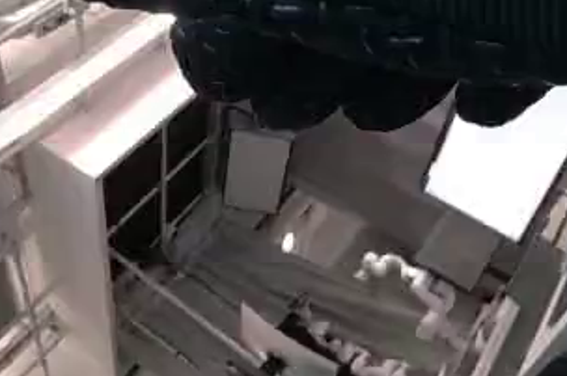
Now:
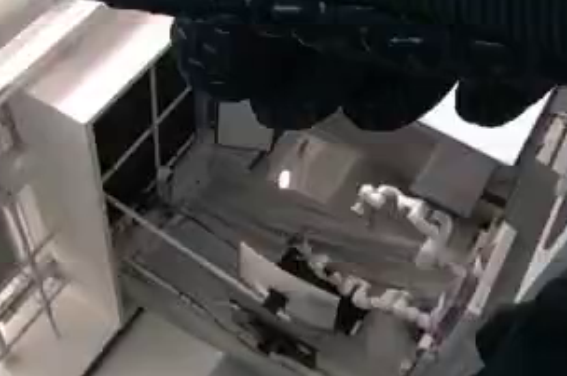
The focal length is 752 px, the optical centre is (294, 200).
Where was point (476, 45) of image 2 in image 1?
on the gripper
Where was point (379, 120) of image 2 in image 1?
on the gripper
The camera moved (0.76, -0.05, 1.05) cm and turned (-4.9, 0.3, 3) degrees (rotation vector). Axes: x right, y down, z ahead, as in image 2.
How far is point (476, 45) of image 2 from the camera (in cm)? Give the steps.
Match in image 1: it moves with the camera, so can't triangulate
Depth: about 7.8 cm
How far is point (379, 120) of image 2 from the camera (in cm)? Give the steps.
Match in image 1: it moves with the camera, so can't triangulate
Depth: about 12.9 cm
